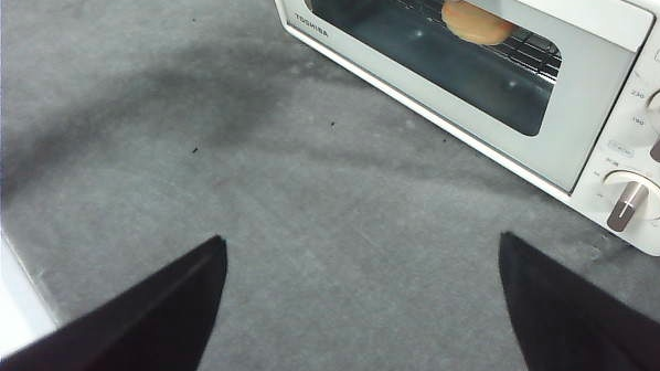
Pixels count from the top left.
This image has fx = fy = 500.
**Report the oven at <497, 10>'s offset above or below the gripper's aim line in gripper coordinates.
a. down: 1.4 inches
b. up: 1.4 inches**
b

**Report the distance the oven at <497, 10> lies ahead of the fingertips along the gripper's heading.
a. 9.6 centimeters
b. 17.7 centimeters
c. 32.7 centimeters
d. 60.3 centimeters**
b

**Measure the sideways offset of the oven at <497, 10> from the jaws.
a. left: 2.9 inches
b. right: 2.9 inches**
b

